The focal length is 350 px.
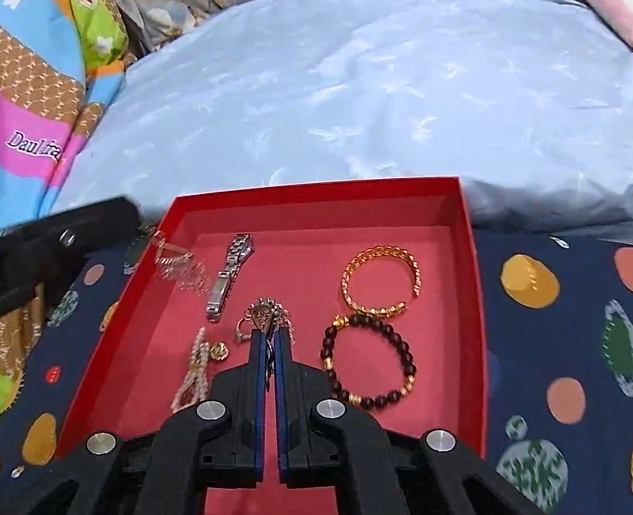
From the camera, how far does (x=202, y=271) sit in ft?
0.965

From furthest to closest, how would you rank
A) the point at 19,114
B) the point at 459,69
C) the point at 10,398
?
1. the point at 19,114
2. the point at 459,69
3. the point at 10,398

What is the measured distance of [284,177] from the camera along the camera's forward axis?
295 millimetres

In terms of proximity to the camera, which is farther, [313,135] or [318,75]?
[318,75]

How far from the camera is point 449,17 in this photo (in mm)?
516

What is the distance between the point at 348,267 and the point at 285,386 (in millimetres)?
174

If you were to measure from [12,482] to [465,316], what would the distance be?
0.402m

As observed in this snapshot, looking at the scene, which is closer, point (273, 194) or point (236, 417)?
point (236, 417)

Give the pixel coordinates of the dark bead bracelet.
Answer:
(368, 361)

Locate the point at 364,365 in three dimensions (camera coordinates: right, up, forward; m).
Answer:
(0.032, -0.068, 0.216)

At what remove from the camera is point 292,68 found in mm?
452

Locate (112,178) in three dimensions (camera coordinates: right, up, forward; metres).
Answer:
(-0.246, 0.097, 0.369)

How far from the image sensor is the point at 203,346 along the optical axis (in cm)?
23.4

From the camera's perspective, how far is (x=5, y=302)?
6.0 cm

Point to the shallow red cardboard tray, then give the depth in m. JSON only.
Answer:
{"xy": [474, 281], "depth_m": 0.186}

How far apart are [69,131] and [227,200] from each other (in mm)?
397

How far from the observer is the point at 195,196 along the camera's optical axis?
11.39 inches

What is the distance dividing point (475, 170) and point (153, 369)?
11.64 inches

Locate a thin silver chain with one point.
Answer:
(266,316)

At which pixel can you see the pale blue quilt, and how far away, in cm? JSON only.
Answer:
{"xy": [411, 99], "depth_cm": 33.7}

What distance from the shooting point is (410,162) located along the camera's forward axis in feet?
0.900
